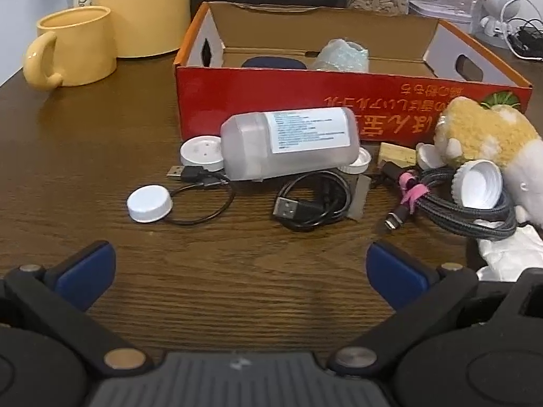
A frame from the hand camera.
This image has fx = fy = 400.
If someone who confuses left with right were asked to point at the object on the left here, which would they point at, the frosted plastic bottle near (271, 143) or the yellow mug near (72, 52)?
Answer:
The frosted plastic bottle.
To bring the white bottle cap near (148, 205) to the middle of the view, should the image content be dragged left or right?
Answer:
Right.
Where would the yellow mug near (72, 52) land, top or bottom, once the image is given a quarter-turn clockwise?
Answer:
Top.
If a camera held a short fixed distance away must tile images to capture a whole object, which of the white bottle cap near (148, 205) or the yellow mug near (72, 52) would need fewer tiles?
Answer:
The white bottle cap.
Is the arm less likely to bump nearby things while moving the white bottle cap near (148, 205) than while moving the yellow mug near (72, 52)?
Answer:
Yes.
